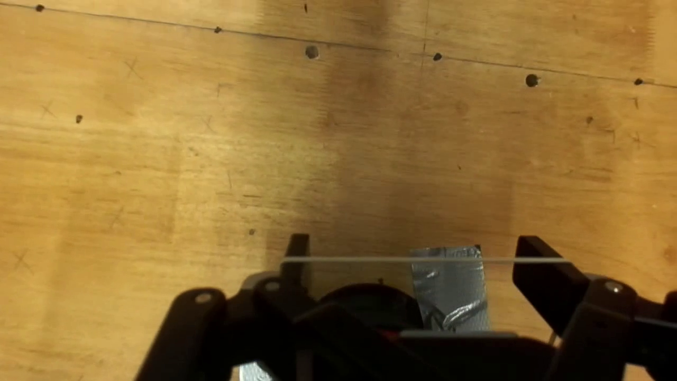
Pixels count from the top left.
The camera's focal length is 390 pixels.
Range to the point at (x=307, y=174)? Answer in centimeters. 26.6 cm
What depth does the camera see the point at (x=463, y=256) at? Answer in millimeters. 263 mm
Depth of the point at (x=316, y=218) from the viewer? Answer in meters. 0.263 m
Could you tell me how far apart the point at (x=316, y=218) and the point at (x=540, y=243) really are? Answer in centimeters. 14.9 cm
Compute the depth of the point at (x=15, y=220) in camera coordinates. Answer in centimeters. 25.8 cm
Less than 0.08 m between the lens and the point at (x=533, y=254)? no
